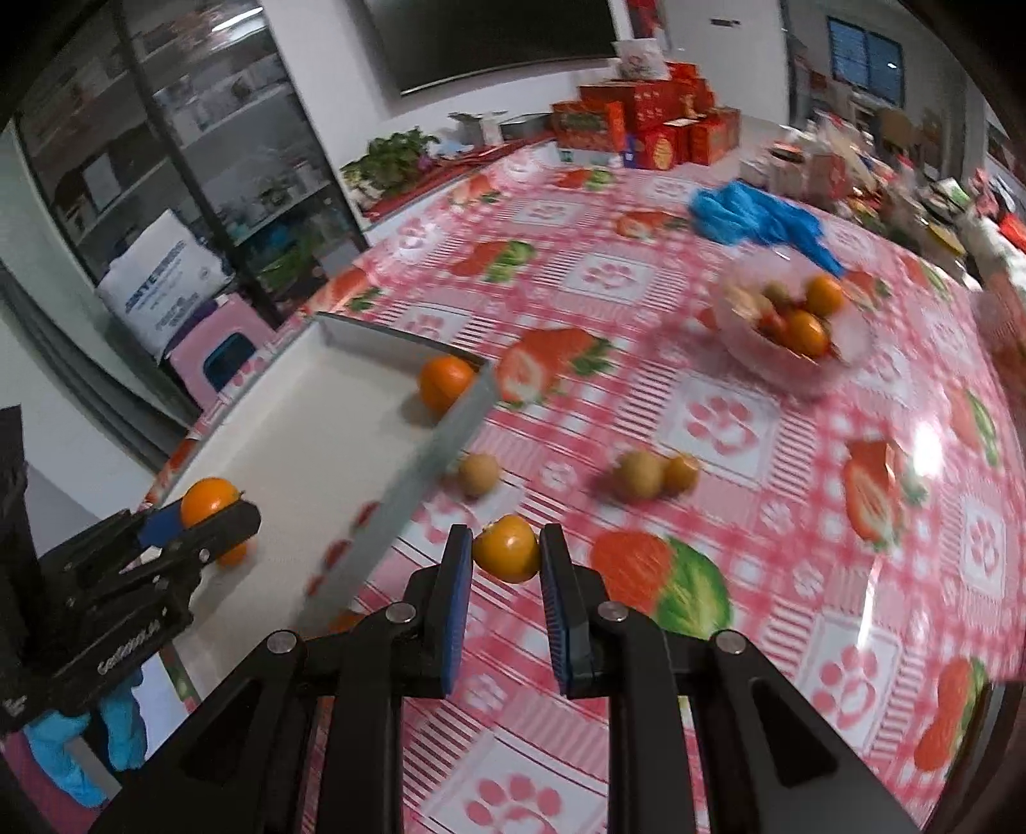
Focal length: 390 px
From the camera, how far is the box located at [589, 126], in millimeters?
approx. 1457 millimeters
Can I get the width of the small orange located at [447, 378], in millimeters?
approx. 36 millimeters
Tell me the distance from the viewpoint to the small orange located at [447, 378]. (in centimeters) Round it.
approx. 24 centimeters
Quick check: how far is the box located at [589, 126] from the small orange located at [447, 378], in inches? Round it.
approx. 78 inches
